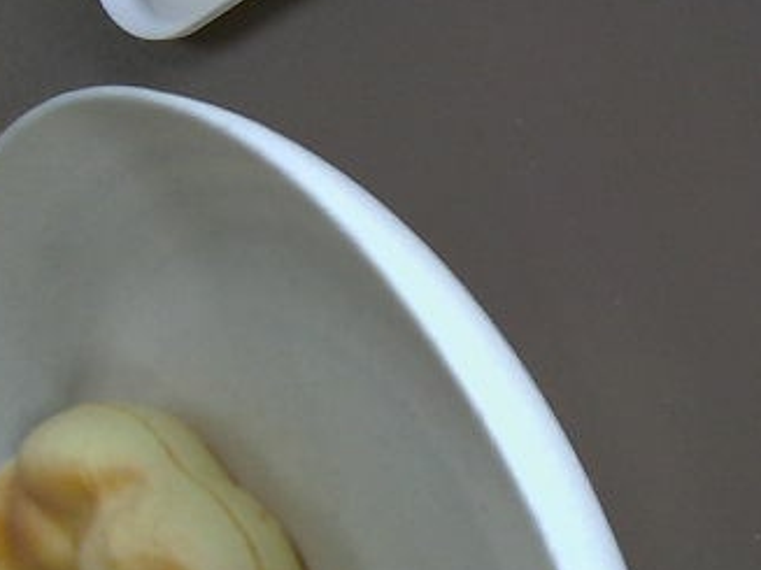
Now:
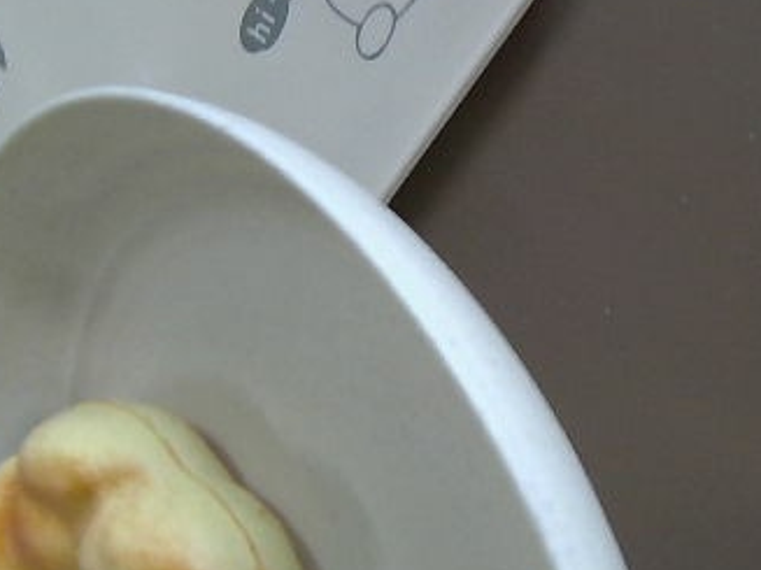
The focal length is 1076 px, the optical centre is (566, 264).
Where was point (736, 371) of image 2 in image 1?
[745, 133]
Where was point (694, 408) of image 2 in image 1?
[696, 154]
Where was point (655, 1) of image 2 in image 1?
out of view
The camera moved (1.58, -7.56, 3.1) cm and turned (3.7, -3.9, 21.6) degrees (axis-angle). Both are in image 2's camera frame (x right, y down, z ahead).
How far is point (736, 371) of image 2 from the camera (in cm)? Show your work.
In image 1: (745, 133)
Lens distortion: small
Corrected for the turn = (745, 133) rotated by (-3.7, 3.9, -21.6) degrees = (769, 130)
Disparity in y = 130 - 371 = -241 px
Pixels from centre = 130 - 264 = -134 px
Depth = (focal length * move down - pixels from centre * move ahead) / disparity = (1076 * (-7.56) - (-134) * 3.1) / (-241) = (-8134.56 - (-415.4)) / (-241) = -7719.16 / (-241) = 32.0 cm
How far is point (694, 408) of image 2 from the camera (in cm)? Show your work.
In image 1: (696, 154)
Lens distortion: small
Corrected for the turn = (696, 154) rotated by (-3.7, 3.9, -21.6) degrees = (731, 168)
Disparity in y = 168 - 408 = -240 px
Pixels from centre = 168 - 264 = -96 px
Depth = (focal length * move down - pixels from centre * move ahead) / disparity = (1076 * (-7.56) - (-96) * 3.1) / (-240) = (-8134.56 - (-297.6)) / (-240) = -7836.96 / (-240) = 32.7 cm
